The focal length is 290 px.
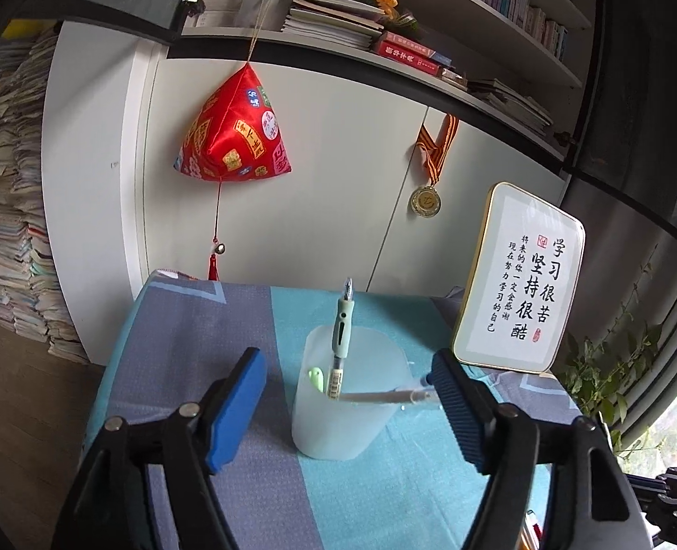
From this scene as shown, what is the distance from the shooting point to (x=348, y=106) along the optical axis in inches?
17.90

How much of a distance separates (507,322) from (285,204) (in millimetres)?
435

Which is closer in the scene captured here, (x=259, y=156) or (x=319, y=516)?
(x=319, y=516)

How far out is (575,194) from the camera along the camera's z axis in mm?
660

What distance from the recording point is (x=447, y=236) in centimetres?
65.2

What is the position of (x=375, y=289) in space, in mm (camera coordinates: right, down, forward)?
(90, 36, 697)

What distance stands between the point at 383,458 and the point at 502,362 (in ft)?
0.750

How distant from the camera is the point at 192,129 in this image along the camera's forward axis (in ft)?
1.137

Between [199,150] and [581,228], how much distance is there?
570mm

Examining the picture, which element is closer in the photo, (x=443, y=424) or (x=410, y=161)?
(x=443, y=424)

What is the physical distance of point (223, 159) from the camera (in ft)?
1.075

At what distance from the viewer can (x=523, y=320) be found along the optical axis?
330 mm

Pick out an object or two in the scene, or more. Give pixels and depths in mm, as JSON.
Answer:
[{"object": "table", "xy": [398, 497], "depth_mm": 177}, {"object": "red pouch", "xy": [235, 133], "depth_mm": 320}, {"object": "shelf", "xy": [351, 52], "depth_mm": 410}]

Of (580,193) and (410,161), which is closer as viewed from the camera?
(410,161)

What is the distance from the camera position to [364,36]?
425mm

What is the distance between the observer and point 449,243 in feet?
2.180

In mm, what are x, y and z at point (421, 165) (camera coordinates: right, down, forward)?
(169, -226, 545)

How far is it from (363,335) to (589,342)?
0.566m
